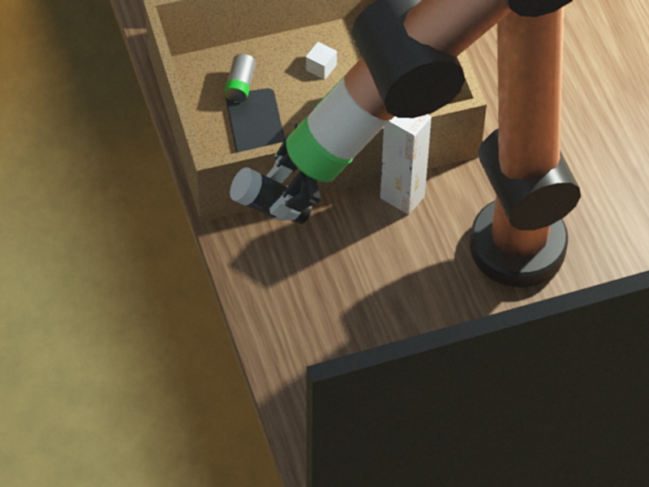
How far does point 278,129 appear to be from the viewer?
2901 millimetres

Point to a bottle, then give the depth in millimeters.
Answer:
(263, 195), 2475 millimeters

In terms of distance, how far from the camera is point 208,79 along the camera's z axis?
9.707ft

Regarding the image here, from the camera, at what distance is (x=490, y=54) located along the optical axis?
2991 mm

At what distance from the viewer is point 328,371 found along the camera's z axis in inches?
83.62

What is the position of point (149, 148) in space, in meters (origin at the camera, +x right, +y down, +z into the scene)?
(-0.329, -0.179, 3.924)

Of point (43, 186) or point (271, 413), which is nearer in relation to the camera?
point (271, 413)

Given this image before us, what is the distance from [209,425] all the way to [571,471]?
120.3 cm

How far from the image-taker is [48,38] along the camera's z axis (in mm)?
4068

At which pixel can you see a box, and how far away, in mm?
[405, 161], 2745 mm

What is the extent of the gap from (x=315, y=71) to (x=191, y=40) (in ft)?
0.597

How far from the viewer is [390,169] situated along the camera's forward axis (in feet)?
9.122

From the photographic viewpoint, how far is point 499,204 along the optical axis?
269.7 centimetres

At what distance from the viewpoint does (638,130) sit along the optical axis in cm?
291.8

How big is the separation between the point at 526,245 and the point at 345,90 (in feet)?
1.490

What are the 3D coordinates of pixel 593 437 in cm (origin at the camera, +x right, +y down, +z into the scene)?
(31.5, 22.8, 244.4)

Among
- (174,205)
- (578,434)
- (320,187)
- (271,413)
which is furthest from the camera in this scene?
(174,205)

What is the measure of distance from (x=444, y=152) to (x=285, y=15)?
1.057 ft

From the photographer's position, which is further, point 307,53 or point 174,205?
point 174,205
